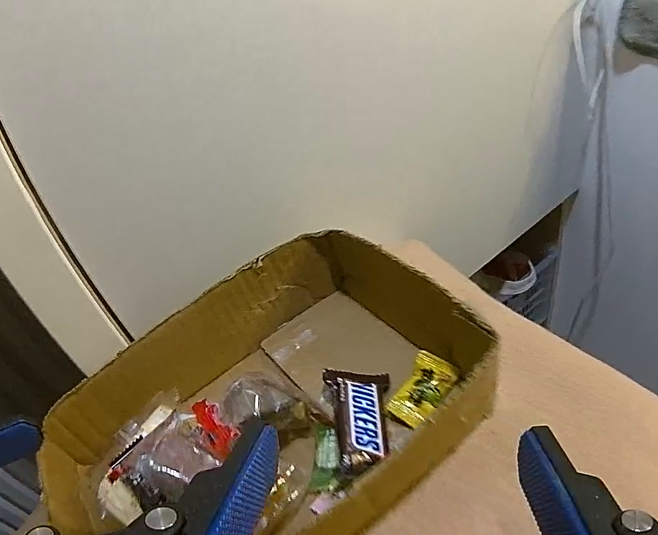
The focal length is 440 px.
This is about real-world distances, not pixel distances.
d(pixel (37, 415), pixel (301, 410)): 34.3 centimeters
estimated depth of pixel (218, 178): 28.6 centimeters
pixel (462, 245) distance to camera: 48.8 centimeters
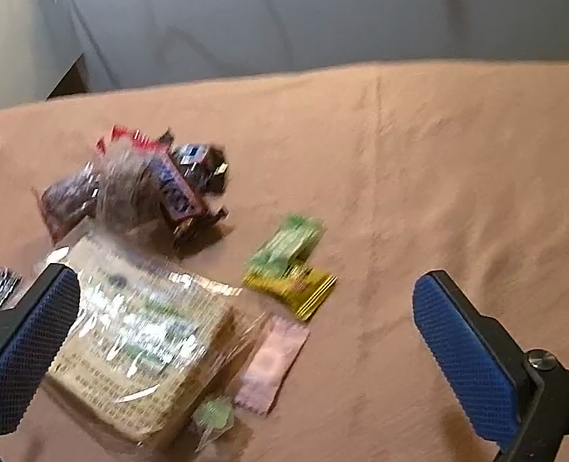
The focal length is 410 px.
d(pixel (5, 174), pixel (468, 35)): 79.4 centimeters
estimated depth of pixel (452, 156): 25.6 centimeters
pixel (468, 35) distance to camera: 67.5 centimeters
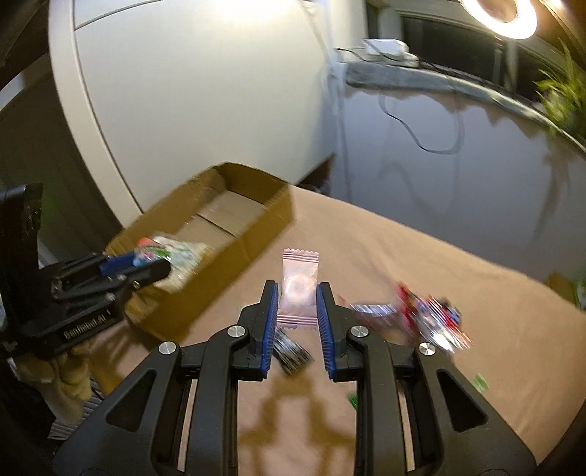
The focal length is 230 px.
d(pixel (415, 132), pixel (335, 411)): 66.1 centimeters
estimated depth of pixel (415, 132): 53.2 centimeters
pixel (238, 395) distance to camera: 16.9 centimeters
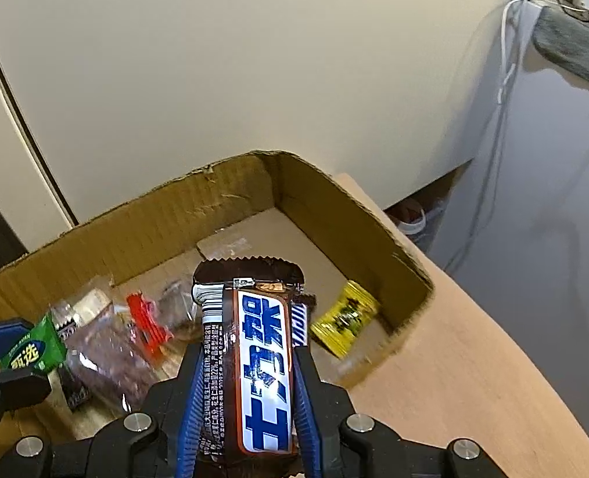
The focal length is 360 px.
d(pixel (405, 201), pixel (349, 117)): 35.9 centimeters
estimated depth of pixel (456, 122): 48.5 centimeters
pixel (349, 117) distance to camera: 34.4 centimeters
